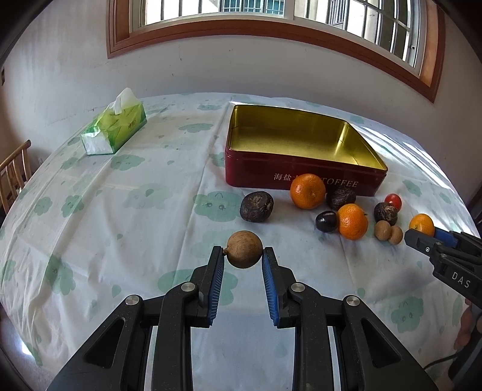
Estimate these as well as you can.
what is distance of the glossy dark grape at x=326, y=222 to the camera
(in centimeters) 17.8 cm
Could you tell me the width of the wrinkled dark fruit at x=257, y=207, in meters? 0.033 m
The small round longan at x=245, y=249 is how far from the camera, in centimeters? 11.2 cm
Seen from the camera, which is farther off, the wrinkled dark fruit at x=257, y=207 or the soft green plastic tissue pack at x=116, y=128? the soft green plastic tissue pack
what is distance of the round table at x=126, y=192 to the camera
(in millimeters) 216 mm
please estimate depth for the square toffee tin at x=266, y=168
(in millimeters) 208 mm
